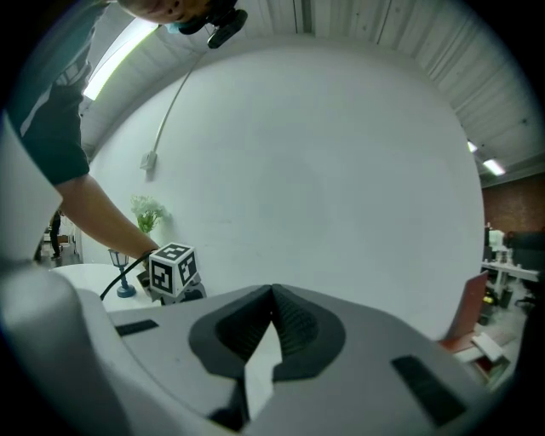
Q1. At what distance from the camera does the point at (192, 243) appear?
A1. About 0.440 m.

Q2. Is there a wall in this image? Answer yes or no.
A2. Yes.

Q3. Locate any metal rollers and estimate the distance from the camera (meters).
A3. I can't spot any metal rollers.

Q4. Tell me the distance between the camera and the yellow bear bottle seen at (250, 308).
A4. The camera can't see the yellow bear bottle from here.

